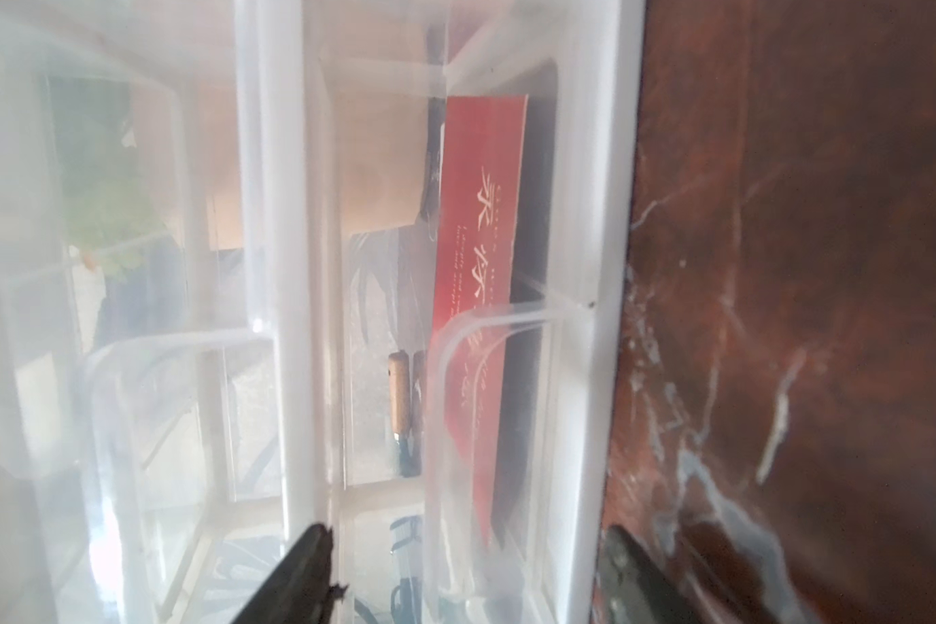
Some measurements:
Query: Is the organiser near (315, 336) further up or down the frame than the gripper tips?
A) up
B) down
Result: A
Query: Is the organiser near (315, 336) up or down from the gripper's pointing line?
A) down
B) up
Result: B
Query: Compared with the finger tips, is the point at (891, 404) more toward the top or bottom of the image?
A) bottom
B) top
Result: B
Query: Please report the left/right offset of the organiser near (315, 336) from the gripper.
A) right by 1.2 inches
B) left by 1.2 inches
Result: B
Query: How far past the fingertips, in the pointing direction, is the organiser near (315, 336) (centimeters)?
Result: 1.4 centimeters
